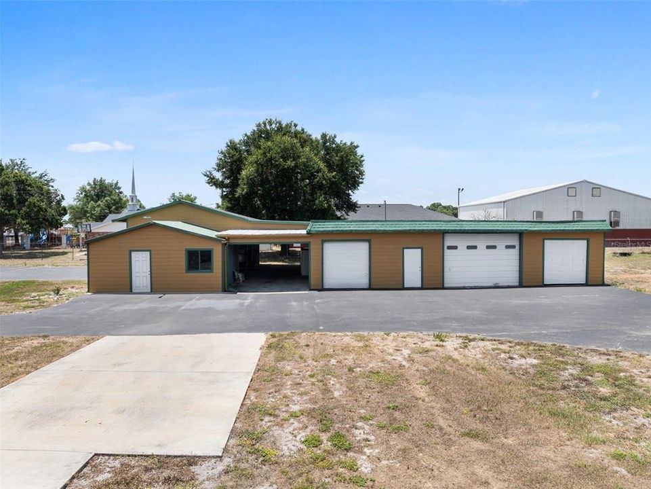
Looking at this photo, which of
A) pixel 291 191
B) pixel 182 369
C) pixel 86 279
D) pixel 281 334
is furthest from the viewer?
pixel 291 191

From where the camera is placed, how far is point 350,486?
473cm

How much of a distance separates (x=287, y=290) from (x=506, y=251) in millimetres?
10389

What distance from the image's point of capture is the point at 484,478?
4857 millimetres

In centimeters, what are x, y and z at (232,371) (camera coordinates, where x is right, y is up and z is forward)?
(-177, -241, 852)

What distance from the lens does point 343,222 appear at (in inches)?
810

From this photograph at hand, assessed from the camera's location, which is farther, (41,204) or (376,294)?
(41,204)

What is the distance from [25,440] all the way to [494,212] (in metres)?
52.9

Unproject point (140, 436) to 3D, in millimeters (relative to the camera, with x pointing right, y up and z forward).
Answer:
(-2440, -2529, 5895)

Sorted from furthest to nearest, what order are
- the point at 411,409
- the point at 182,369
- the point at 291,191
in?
the point at 291,191 > the point at 182,369 > the point at 411,409

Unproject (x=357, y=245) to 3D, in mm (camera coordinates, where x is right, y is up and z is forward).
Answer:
(1428, -44, 20201)

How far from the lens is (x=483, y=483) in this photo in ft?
15.6

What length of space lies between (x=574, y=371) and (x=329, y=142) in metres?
32.3

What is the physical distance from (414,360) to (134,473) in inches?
223

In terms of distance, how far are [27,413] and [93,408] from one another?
0.89 metres

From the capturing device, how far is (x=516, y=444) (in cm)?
563

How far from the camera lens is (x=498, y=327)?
40.1ft

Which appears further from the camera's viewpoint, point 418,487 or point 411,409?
point 411,409

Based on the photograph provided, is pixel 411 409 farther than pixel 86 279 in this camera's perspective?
No

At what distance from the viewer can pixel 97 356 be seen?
377 inches

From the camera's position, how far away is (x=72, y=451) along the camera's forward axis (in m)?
5.50

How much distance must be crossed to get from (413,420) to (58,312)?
1305 cm

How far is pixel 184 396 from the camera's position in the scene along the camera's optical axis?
7246 mm
